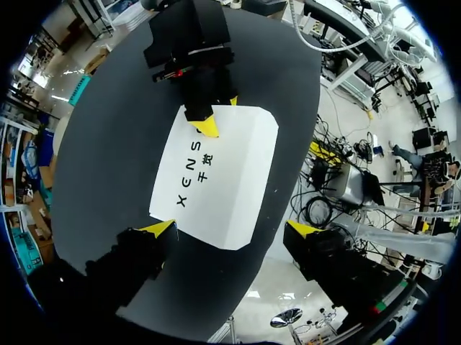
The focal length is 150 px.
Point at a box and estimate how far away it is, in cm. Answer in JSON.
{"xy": [217, 173], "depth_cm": 19.4}
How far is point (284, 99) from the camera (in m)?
0.292
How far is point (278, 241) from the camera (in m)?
0.929
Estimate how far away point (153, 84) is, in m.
0.277
